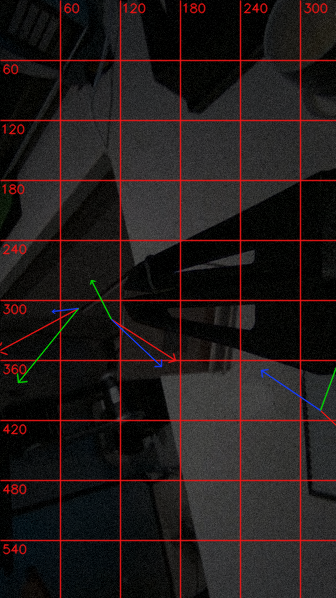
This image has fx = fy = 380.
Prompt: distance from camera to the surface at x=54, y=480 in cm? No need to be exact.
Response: ~156 cm

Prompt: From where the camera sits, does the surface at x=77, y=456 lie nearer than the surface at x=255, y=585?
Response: Nope

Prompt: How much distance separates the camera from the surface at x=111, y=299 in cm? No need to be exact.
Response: ~152 cm

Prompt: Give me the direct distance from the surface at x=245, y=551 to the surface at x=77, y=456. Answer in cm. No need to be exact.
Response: ~137 cm

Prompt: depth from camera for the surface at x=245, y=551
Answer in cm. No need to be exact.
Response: ~45 cm

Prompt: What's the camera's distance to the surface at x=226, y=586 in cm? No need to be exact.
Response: ~46 cm

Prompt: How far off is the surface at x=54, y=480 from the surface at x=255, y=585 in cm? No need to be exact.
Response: ~134 cm

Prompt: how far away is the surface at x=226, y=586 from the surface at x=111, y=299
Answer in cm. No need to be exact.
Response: ~115 cm

